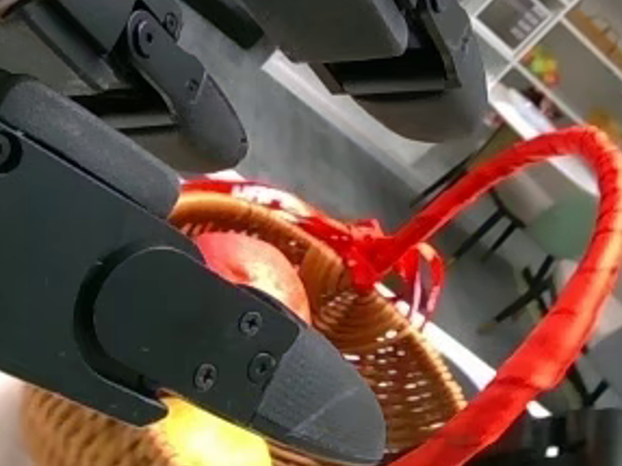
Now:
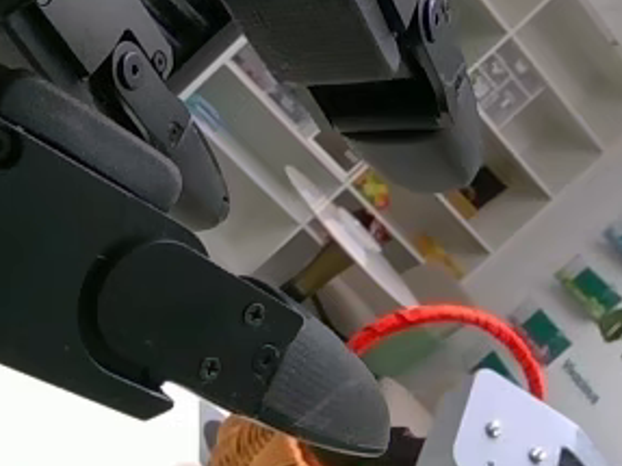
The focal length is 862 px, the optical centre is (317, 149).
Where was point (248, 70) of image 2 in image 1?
out of view
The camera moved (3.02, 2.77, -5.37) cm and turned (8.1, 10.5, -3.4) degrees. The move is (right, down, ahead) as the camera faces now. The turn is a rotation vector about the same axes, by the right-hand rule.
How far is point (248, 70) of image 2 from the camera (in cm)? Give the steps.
In image 1: out of view, so can't triangulate
Depth by eye ≈ 367.5 cm
